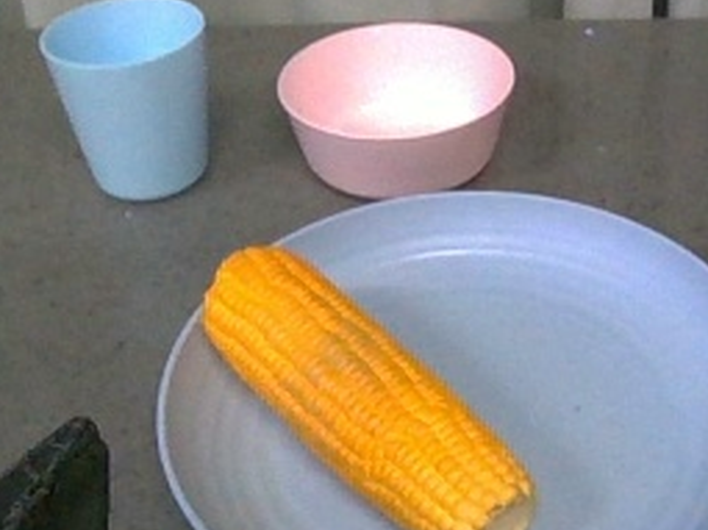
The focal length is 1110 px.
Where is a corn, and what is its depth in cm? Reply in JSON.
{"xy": [367, 406], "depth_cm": 37.0}
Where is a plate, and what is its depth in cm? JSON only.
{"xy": [590, 337], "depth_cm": 45.7}
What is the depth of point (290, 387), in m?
0.388
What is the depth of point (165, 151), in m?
0.543
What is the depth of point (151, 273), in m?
0.508
